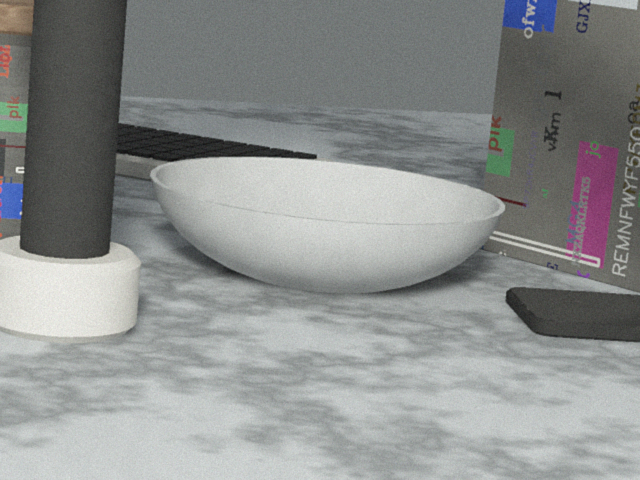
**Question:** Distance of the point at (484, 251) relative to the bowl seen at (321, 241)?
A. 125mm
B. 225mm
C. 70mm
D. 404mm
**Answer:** B.

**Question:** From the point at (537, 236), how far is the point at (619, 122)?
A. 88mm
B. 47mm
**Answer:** A.

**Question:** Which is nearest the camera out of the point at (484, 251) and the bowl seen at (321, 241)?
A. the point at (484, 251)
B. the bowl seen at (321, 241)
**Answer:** B.

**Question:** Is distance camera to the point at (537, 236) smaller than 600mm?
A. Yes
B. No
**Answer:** B.

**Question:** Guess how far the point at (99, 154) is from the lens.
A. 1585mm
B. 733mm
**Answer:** B.

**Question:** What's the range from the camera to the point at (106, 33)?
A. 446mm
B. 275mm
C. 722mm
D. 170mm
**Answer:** C.

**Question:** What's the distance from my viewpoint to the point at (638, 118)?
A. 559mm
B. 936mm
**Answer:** B.

